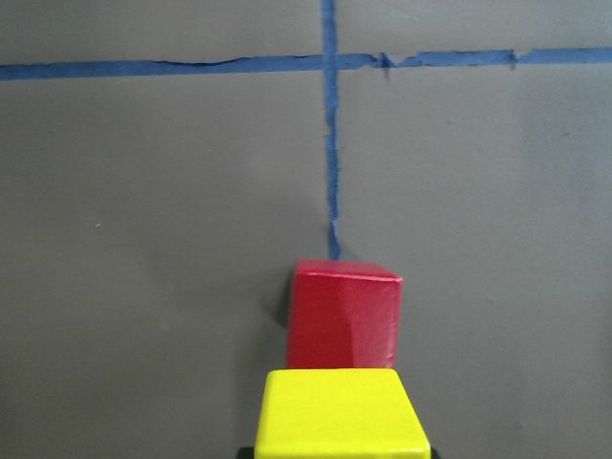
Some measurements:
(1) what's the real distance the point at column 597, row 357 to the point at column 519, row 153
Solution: roughly 15.6 cm
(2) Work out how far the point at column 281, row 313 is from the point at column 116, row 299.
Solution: roughly 11.0 cm
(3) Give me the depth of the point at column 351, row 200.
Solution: roughly 29.9 cm
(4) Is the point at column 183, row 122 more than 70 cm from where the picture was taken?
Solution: no
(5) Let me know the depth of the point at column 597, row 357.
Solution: roughly 31.4 cm
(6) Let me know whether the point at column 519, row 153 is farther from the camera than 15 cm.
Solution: yes
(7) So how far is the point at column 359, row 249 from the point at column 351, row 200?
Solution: roughly 3.4 cm
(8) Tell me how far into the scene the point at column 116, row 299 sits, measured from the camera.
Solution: roughly 29.5 cm
